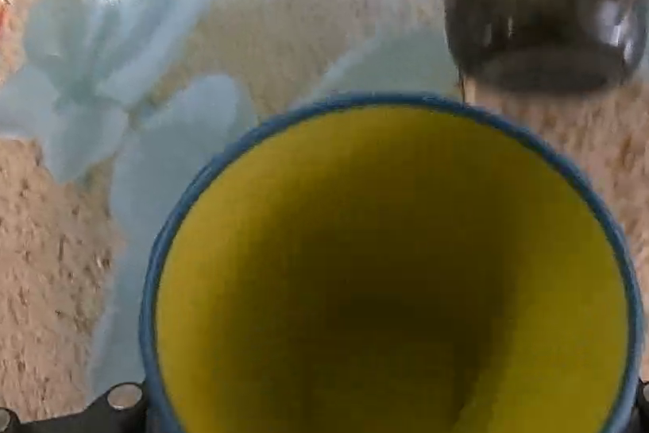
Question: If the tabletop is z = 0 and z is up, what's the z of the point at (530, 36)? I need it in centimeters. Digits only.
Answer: 5.4

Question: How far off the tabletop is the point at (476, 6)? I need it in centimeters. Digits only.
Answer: 5.4

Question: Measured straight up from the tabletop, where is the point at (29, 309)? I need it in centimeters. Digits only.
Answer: 0.0

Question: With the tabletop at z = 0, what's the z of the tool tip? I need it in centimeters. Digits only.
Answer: 5.1

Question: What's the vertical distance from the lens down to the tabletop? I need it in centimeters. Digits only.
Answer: 18.2

